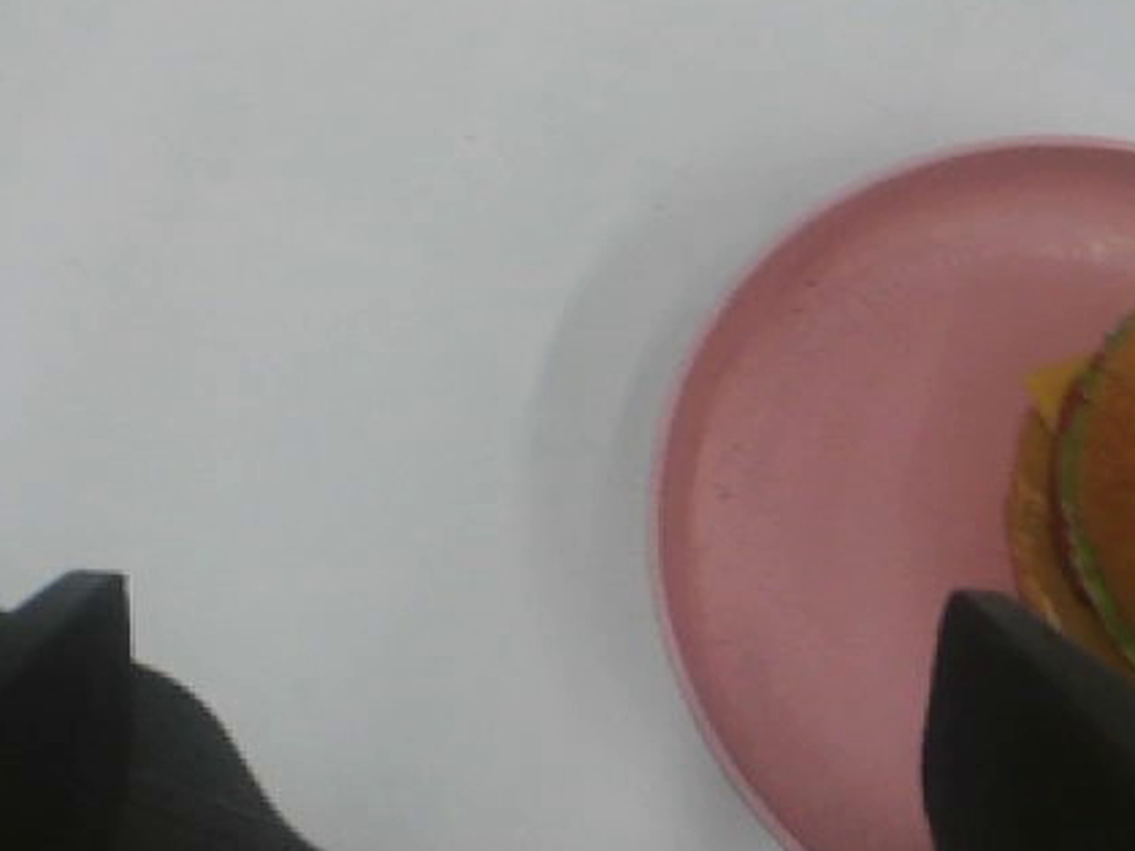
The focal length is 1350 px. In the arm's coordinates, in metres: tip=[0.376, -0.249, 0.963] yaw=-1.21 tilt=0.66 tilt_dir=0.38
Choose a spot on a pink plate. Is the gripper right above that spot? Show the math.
Pink plate: at (851, 402)
Spot straight below the gripper: (528, 716)
Offset right in the picture ≈ 0.084 m
Offset up in the picture ≈ 0.077 m
Picture right, in the arm's axes = (cos(yaw), sin(yaw)) = (cos(-1.21), sin(-1.21)) = (0.353, -0.936)
Picture up, in the arm's axes = (-sin(yaw), cos(yaw)) = (0.936, 0.353)
Move = offset right * picture right + offset up * picture up = 0.084 * (0.353, -0.936) + 0.077 * (0.936, 0.353) = (0.102, -0.051) m
New position = tip + move = (0.376, -0.249) + (0.102, -0.051) = (0.478, -0.300) m
Length of the move = sqrt(0.102^2 + (-0.051)^2) = 0.114 m
Lined up (within 0.02 m)? 0.114 >= 0.02, so no
